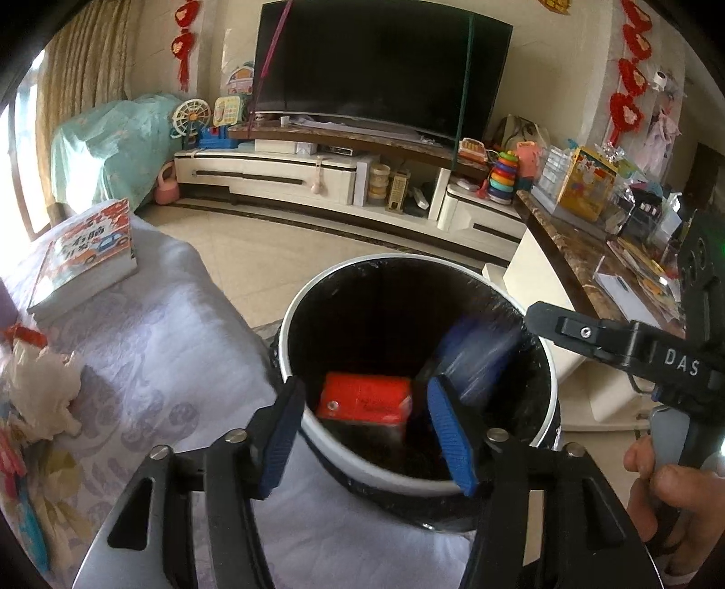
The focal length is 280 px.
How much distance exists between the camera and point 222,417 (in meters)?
0.138

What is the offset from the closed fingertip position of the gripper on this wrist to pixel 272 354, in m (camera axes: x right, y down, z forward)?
(-0.068, -0.004, 0.060)

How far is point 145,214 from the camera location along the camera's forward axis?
1207 millimetres

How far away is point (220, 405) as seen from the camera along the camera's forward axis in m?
0.143

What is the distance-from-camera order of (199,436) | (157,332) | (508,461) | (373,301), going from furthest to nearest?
1. (373,301)
2. (157,332)
3. (199,436)
4. (508,461)

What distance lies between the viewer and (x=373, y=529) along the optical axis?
11.3 centimetres

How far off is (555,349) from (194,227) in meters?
1.561

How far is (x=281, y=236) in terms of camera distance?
1.189m

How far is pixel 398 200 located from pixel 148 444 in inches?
50.82

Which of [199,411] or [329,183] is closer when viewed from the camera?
[199,411]

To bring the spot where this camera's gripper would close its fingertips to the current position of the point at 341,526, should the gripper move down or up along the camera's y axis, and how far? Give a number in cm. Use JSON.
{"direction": "down", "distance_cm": 7.5}

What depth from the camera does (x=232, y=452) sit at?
0.064 m

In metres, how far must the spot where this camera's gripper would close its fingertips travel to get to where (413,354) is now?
0.161

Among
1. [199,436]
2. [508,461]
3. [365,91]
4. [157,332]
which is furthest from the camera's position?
[365,91]

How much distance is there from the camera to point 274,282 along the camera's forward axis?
0.980m

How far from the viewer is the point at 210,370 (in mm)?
156

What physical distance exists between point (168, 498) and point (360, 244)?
1210 mm

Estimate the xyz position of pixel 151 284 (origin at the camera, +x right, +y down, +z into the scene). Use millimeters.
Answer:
(-209, -26, 209)

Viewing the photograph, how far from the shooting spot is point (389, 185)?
3.928ft

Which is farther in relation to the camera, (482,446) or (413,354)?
(413,354)

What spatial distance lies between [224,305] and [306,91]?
1362mm

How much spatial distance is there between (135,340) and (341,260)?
3.228 ft

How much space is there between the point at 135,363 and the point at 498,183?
126.9 cm

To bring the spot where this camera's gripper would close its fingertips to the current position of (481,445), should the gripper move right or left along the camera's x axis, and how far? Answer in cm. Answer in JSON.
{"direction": "right", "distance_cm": 3.3}

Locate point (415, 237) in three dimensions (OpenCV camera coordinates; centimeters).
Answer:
(22.5, -34.3, 125.9)

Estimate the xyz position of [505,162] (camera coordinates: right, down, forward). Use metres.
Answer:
(0.584, -0.632, 0.959)
